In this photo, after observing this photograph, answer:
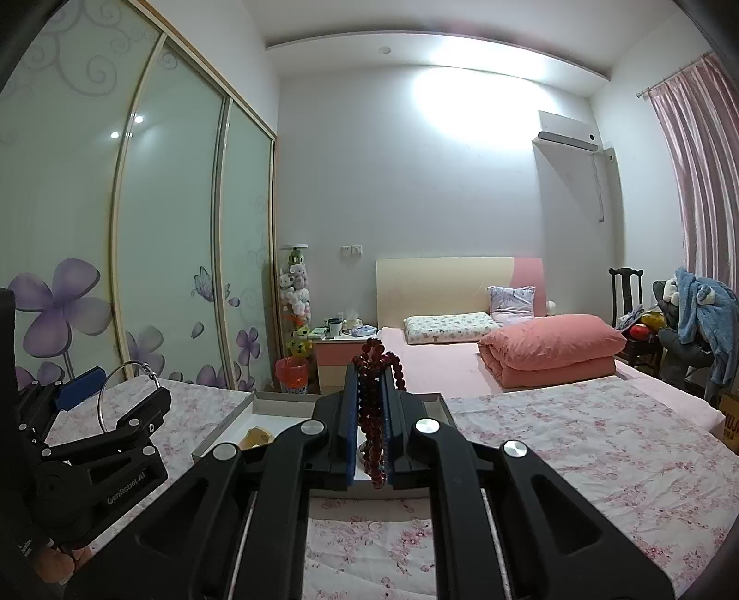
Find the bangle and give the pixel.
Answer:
(104, 406)

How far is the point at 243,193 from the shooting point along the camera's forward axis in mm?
1829

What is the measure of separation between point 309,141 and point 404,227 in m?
1.200

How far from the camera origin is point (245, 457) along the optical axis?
0.227 feet

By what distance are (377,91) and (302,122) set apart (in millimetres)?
775

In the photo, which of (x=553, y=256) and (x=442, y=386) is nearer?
(x=442, y=386)

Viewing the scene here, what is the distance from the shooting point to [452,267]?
223.6 centimetres

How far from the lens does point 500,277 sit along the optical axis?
2200mm

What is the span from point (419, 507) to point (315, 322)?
7.384ft

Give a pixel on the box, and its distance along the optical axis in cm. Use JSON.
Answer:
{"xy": [231, 427], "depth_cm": 36.6}

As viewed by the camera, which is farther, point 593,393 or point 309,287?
point 309,287

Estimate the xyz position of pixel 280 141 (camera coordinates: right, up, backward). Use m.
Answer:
(-0.839, 1.496, -2.311)

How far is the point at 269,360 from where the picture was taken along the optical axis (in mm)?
2250

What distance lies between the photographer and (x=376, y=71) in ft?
7.128

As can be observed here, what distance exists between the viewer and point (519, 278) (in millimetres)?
2182

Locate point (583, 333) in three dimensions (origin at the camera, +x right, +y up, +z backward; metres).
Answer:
(0.998, -0.156, -1.048)

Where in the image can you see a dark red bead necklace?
[377,369]

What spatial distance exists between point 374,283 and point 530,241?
1.459m

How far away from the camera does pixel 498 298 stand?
6.971 feet
